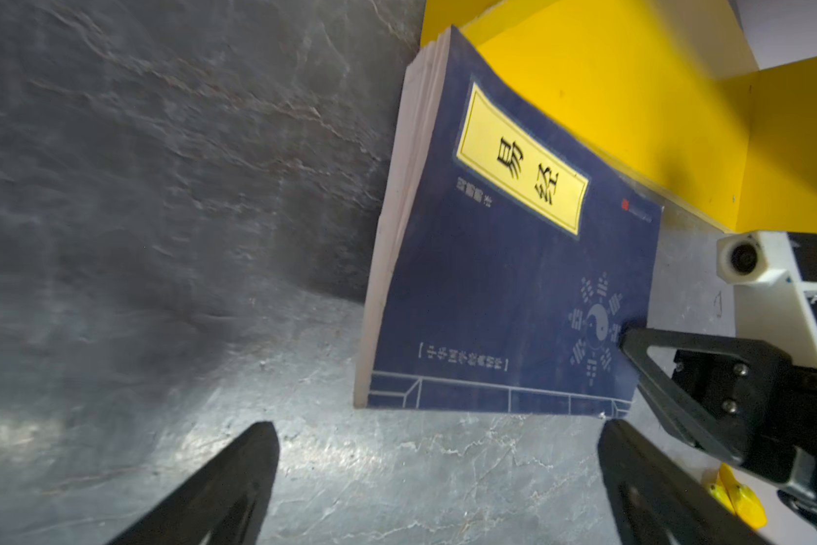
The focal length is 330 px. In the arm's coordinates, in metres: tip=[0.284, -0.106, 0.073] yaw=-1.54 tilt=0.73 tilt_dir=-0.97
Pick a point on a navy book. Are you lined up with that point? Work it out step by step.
Navy book: at (515, 247)
Going straight down, the gripper lands at: (390, 411)
Error right in the picture ≈ 0.068 m
Error up in the picture ≈ 0.048 m
Picture right, in the arm's axes = (cos(yaw), sin(yaw)) = (cos(-1.54), sin(-1.54)) = (0.031, -1.000)
Picture up, in the arm's axes = (-sin(yaw), cos(yaw)) = (1.000, 0.031)
Move = error right × picture right + error up × picture up = 0.068 × (0.031, -1.000) + 0.048 × (1.000, 0.031) = (0.050, -0.067) m
Target = tip + move = (0.284, -0.106) + (0.050, -0.067) = (0.334, -0.173) m
Distance to move = √(0.050² + (-0.067)²) = 0.084 m
Lined up (within 0.02 m)? 0.084 ≥ 0.02, so no
